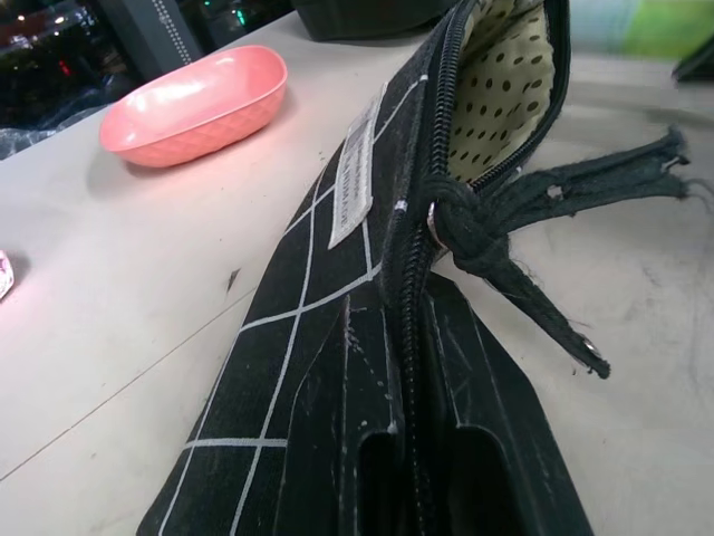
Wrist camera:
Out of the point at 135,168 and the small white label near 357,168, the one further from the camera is the point at 135,168.
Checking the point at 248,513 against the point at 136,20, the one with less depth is the point at 248,513.
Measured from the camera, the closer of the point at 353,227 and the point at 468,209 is the point at 468,209.
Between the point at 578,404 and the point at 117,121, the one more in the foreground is the point at 578,404.
